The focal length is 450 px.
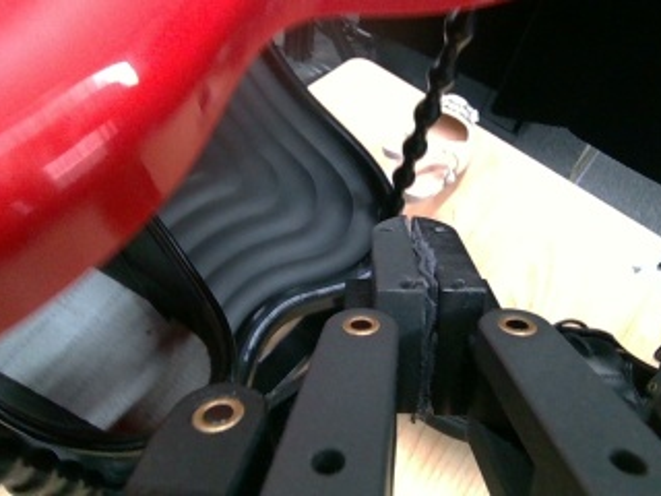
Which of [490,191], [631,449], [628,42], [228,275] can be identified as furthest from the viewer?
[628,42]

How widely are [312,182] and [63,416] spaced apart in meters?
0.207

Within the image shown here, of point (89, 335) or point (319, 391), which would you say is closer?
point (319, 391)

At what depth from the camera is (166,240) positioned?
0.195m

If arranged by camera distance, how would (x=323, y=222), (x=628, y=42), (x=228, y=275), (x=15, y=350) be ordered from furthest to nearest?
(x=628, y=42) → (x=323, y=222) → (x=228, y=275) → (x=15, y=350)

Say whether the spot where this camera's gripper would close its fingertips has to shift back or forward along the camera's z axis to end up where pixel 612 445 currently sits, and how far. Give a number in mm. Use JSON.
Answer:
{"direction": "back", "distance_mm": 62}

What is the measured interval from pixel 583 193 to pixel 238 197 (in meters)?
0.441

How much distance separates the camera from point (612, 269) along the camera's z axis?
0.471m

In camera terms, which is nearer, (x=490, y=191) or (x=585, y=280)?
(x=585, y=280)

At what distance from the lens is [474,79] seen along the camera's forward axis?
142.7 centimetres

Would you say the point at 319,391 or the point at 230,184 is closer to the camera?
the point at 319,391

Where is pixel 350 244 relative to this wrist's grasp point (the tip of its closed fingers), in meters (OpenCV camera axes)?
(-0.004, -0.004, 0.221)

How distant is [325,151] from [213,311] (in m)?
0.179

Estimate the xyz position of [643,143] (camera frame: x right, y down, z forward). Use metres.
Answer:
(0.922, -0.308, 1.243)

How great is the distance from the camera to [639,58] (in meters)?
1.099

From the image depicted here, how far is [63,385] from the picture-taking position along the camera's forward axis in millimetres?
206

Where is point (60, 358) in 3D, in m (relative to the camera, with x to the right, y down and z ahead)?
(-0.120, 0.049, 0.209)

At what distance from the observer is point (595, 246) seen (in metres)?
0.487

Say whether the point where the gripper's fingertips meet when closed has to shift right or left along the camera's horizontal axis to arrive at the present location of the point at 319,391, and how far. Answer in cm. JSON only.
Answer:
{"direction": "left", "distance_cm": 2.0}

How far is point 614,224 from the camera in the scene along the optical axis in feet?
1.676

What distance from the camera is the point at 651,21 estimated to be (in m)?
1.029

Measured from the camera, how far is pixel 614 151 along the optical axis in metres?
1.314

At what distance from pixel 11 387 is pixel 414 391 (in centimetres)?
18.7

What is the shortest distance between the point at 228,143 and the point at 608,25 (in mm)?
1209

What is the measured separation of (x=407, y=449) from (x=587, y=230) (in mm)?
336

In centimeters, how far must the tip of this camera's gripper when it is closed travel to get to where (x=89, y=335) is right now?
17.3

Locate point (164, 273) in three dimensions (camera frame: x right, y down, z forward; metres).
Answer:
(-0.076, 0.012, 0.212)
